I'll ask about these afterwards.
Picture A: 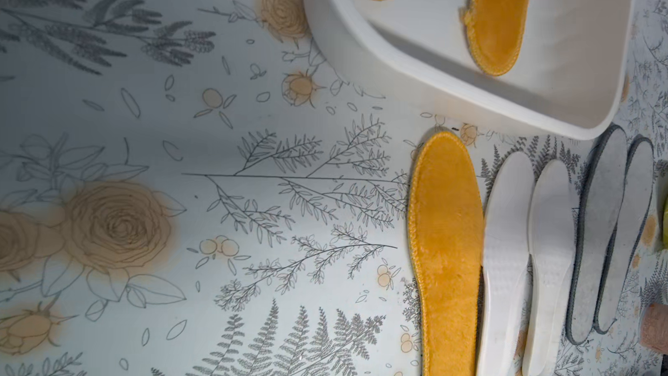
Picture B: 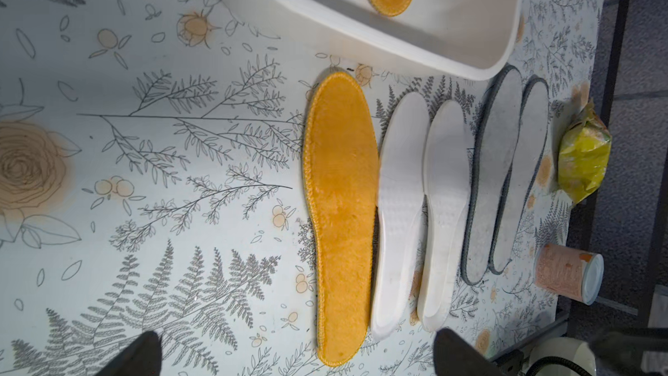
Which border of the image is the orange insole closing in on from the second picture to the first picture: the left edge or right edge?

right edge

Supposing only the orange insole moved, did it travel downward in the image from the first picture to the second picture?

no

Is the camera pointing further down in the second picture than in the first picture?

yes

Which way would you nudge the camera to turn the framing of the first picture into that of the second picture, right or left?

right

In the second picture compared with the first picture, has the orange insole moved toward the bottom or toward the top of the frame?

toward the top

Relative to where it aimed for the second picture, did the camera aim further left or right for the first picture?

left

